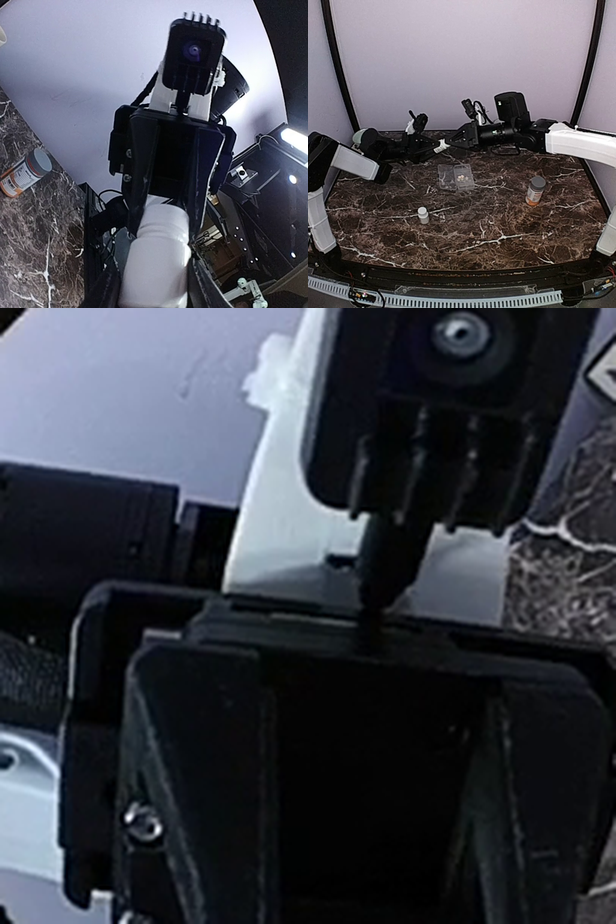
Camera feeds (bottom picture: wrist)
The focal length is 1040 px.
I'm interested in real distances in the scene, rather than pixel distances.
As the crow flies, pixel (338, 697) to pixel (277, 691) is 1.0cm.
Taking depth into account, pixel (365, 521) and pixel (426, 610) are 2.3cm apart.
The Euclidean distance from pixel (290, 683) to pixel (453, 797) measures 3.6cm.
From the lens, pixel (426, 610) is about 18.8cm away.
Pixel (277, 446) appears at a camera distance of 17.6cm.
In this image, the depth of pixel (290, 683) is roughly 16.4cm.
